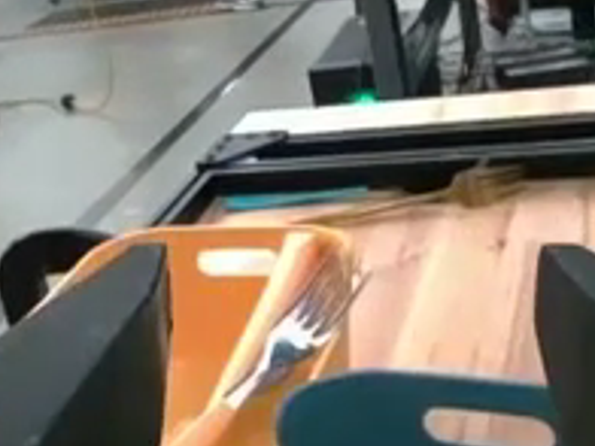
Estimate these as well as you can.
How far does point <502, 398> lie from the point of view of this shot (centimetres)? It's 35.9cm away.
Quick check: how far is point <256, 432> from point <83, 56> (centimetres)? The distance is about 465.5cm.
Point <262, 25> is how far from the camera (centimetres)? I'd say 471.2cm.
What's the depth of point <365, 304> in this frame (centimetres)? About 58.3cm from the camera.
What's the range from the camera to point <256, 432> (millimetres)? Approximately 458mm.
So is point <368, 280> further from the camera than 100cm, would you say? No.
